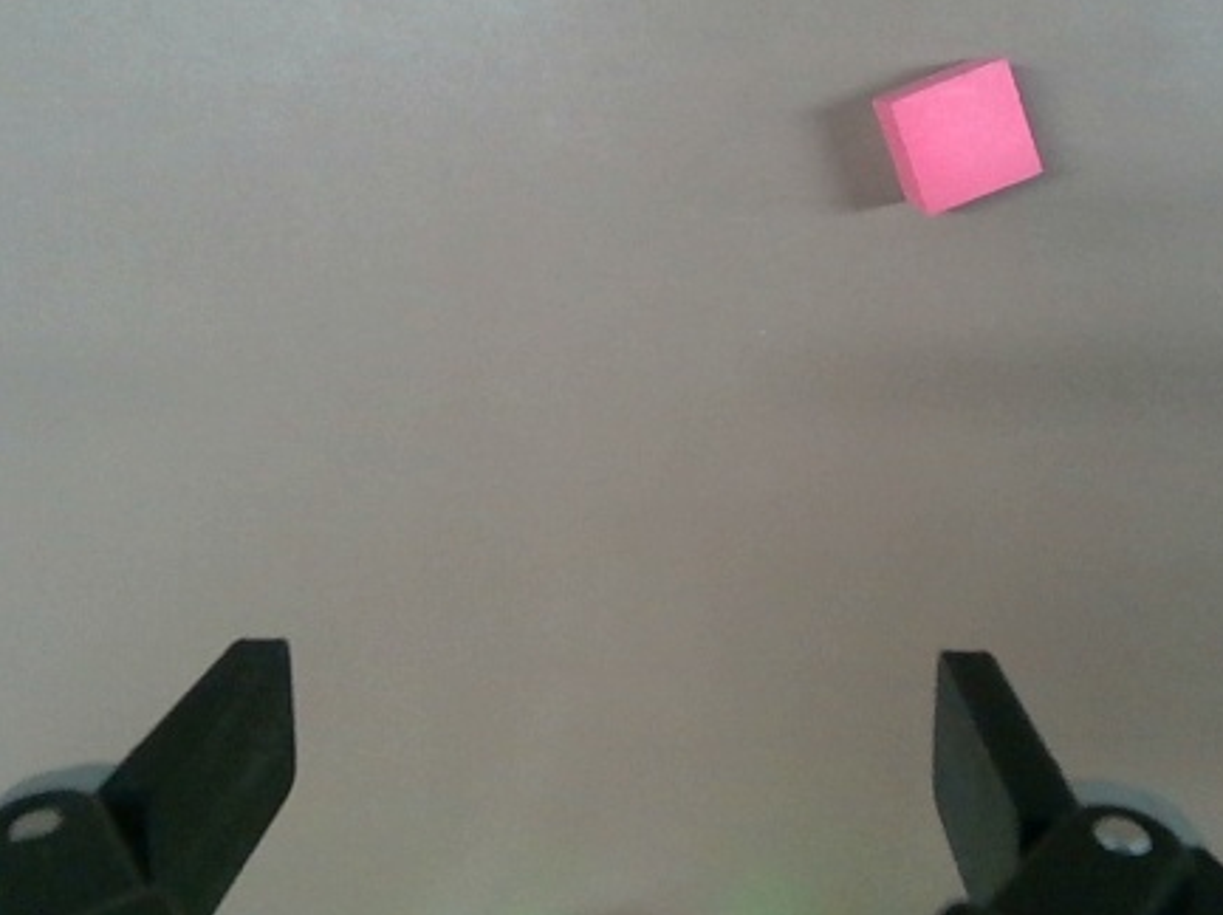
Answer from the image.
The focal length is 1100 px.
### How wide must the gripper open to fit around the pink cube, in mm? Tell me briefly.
Close to 64mm.

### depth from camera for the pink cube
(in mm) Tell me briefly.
Maybe 528mm.

